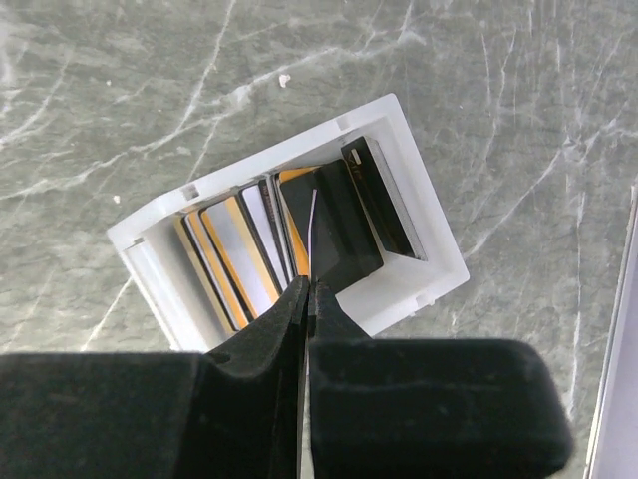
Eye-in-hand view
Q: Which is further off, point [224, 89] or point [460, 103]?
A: Point [460, 103].
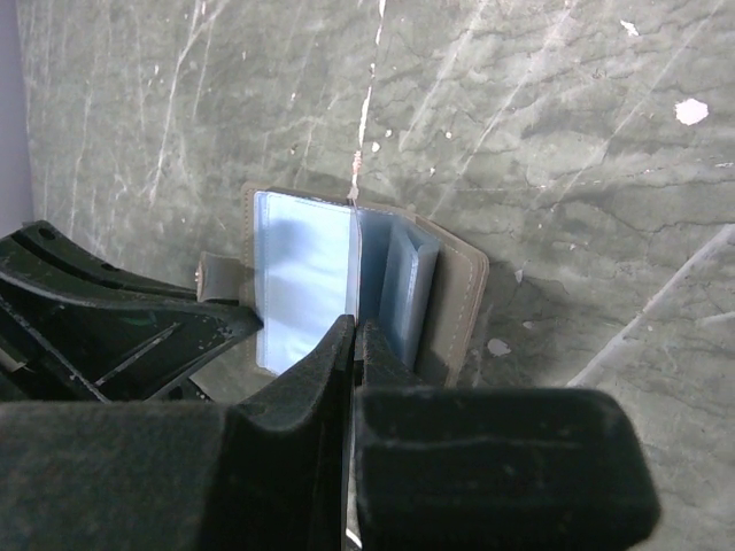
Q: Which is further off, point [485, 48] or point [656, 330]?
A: Point [485, 48].
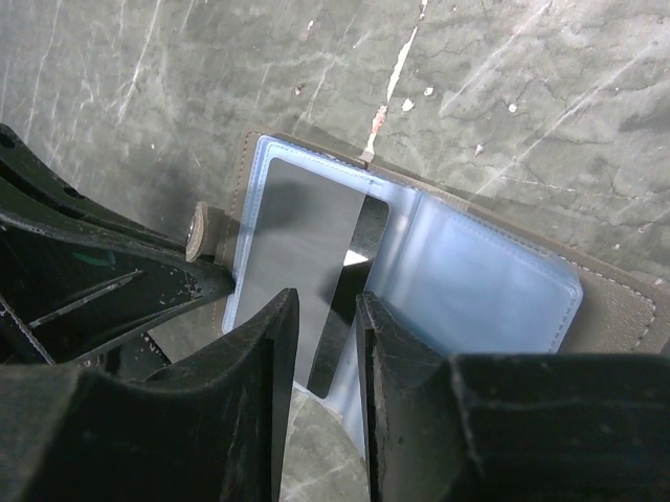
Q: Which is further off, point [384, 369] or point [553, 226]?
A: Point [553, 226].
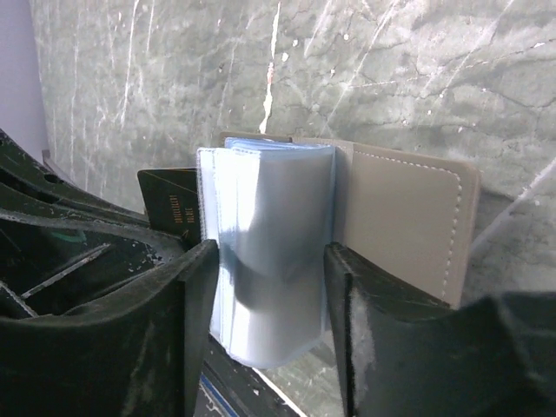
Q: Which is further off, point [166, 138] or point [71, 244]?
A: Point [166, 138].
